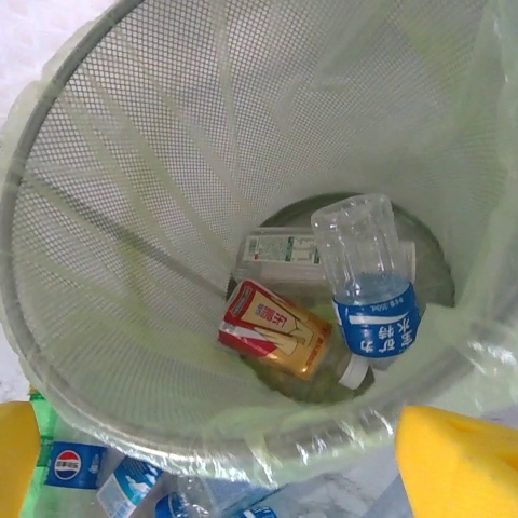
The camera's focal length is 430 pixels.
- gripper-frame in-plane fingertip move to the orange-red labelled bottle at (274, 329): 5 cm right, 13 cm down
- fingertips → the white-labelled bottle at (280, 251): 31 cm
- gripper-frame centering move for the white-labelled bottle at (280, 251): 6 cm right, 8 cm down
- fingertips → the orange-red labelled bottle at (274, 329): 27 cm
